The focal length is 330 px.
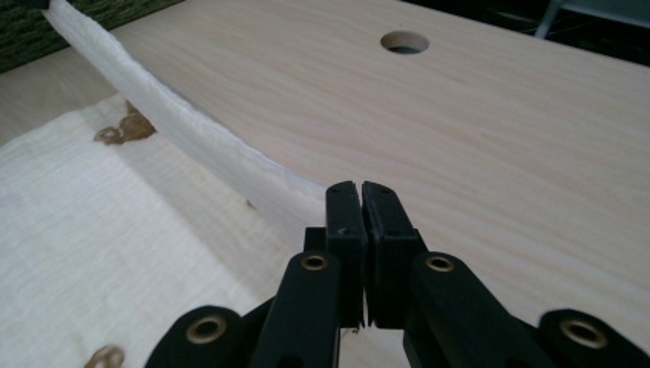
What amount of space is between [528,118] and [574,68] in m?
0.096

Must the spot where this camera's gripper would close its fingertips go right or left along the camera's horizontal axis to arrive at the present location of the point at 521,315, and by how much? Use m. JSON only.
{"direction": "right", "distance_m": 0.090}

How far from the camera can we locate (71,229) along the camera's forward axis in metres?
0.210

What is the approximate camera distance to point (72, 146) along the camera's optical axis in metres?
0.261

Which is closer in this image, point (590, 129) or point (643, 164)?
point (643, 164)

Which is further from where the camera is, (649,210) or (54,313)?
(649,210)

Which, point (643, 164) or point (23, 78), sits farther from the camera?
point (23, 78)

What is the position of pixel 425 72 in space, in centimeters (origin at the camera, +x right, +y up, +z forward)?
(9.2, 10.2, 30.5)

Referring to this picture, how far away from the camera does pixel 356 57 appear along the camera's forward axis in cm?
32.6

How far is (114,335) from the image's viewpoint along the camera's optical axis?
6.63 inches

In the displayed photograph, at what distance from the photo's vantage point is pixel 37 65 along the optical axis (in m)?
0.342

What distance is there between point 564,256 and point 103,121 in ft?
1.135

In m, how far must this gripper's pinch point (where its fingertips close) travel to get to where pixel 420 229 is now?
0.103

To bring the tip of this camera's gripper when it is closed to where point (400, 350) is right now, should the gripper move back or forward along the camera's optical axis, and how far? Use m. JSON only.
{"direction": "forward", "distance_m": 0.047}

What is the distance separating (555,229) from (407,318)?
17.0 cm

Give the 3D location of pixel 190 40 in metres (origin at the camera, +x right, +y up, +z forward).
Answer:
(-0.145, 0.156, 0.361)

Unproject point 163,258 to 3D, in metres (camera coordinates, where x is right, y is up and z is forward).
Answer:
(-0.095, -0.044, 0.195)

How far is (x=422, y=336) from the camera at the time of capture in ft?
0.217

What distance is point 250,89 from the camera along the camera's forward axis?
0.977 ft

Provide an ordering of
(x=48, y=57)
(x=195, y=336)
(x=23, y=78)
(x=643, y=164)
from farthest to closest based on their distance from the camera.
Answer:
(x=48, y=57) → (x=23, y=78) → (x=643, y=164) → (x=195, y=336)

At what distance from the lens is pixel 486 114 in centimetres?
26.4

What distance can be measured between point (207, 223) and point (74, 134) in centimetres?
15.8

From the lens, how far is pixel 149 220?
21.2 centimetres

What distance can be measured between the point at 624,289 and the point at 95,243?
0.299 m

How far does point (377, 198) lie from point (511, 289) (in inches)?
5.05

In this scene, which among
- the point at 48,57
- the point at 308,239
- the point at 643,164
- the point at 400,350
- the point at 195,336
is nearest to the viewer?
the point at 195,336

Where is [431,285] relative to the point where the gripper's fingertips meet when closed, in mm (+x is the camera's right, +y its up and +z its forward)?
(11, -13, -50)
